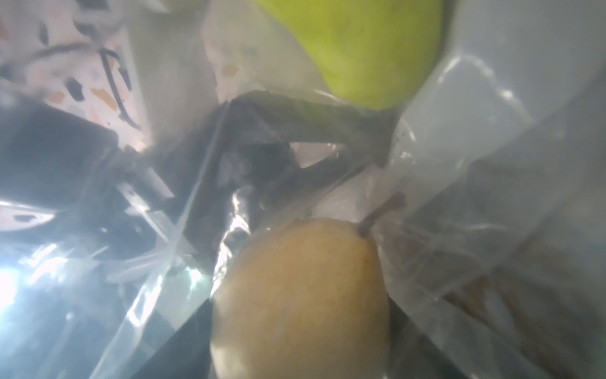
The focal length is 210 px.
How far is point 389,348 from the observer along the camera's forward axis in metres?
0.08

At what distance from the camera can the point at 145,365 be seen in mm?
61

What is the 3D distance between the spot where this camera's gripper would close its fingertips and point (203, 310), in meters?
0.04

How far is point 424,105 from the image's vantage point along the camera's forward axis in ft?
0.22

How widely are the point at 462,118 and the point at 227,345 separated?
0.10 meters

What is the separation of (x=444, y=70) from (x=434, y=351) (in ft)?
0.25

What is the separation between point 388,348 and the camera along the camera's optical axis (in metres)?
0.08

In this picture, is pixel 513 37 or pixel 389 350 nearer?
pixel 513 37

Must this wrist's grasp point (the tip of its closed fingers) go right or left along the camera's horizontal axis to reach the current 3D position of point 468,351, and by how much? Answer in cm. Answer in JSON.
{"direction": "right", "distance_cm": 5.3}

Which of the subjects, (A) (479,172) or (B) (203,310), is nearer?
(A) (479,172)

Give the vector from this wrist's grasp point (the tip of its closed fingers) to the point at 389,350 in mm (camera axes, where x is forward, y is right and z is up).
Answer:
(-17, 33, -5)

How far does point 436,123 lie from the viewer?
0.06 metres

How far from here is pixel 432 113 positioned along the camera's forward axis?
0.210 ft

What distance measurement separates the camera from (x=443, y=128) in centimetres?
6.1

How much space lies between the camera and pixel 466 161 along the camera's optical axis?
0.06 meters

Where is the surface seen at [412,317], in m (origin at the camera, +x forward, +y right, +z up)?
(0.093, 0.050, -0.053)

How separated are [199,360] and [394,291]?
8.8cm

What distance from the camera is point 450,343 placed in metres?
0.07

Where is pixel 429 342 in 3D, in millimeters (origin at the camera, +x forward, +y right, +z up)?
(68, 42, -46)

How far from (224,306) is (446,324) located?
8.1 centimetres

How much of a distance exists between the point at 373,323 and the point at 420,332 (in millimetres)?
16

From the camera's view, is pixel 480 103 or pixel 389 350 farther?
pixel 389 350

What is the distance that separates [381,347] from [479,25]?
0.09 m

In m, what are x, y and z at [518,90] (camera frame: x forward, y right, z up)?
(0.043, 0.045, 0.018)
